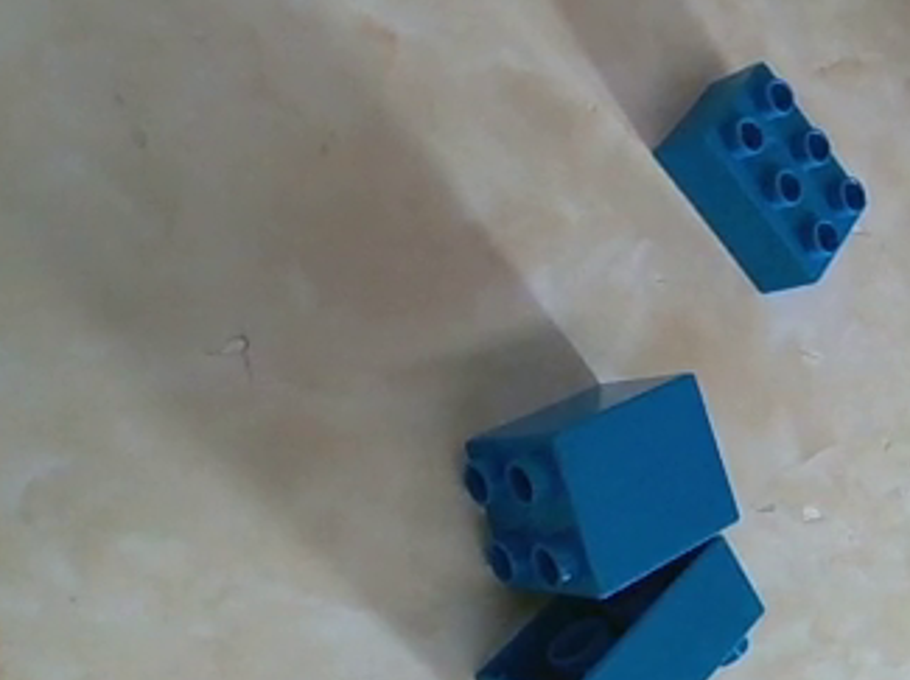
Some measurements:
Compared with the left side of the image, does the right side show more or less of the blue lego @ (760,174)?
(1) more (2) less
=> (1) more
In the camera's view, would moving the gripper a little to the left bring it sideways nearer to the blue lego @ (760,174)?
(1) no (2) yes
=> (1) no
